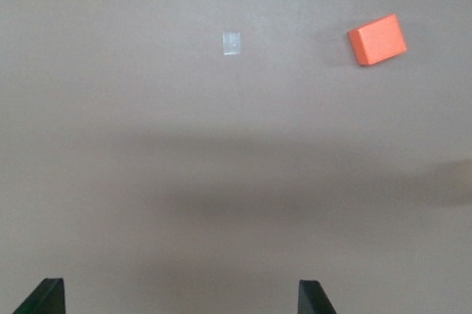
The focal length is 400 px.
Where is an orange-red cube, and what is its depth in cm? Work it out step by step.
Position in the image: (379, 40)
Edge pixels: (371, 23), (384, 59)
Apparent span = √((384 - 371)² + (59 - 23)²) = 38 px
Actual span ≈ 4.9 cm
Depth = focal length × actual span / apparent span = 400 × 4.9 / 38 = 51.6 cm
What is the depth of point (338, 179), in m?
0.586
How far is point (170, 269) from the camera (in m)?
0.633
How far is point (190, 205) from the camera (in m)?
0.612
